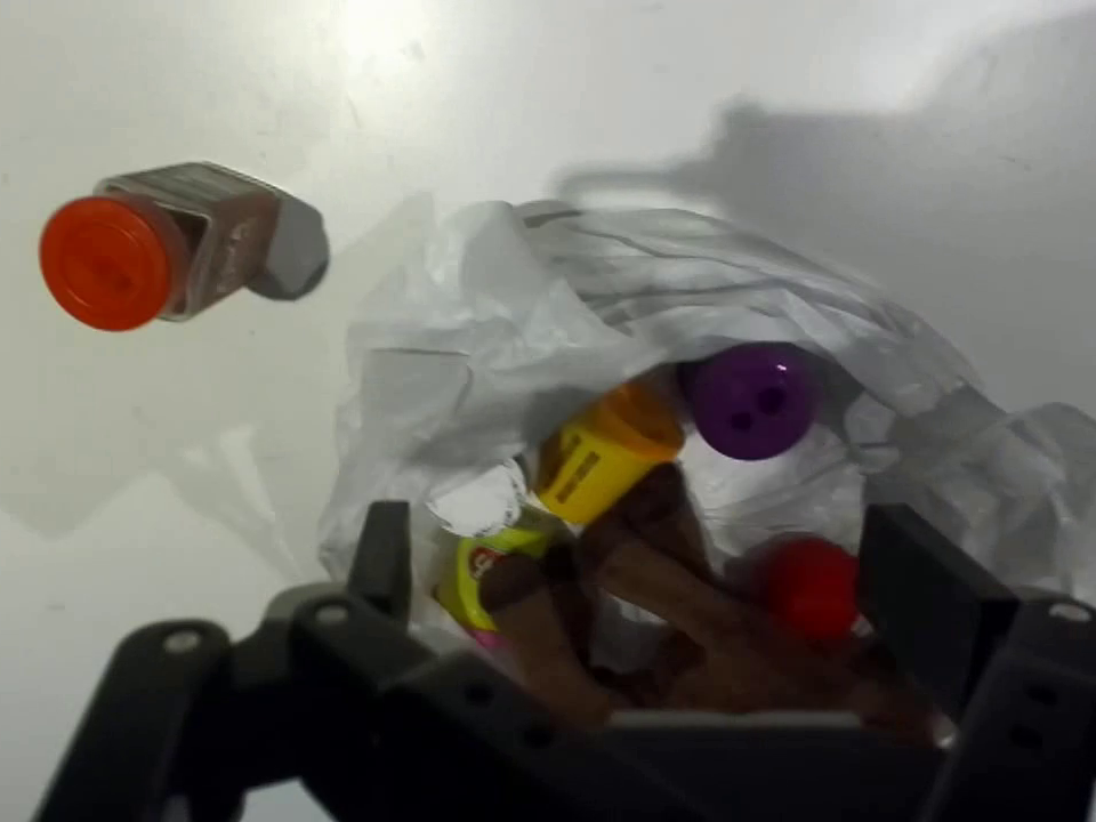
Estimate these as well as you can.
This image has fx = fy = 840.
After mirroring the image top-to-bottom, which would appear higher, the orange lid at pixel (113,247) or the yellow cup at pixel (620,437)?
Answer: the yellow cup
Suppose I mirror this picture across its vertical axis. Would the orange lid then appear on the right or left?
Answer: right
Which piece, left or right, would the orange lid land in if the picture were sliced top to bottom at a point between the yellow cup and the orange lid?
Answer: left
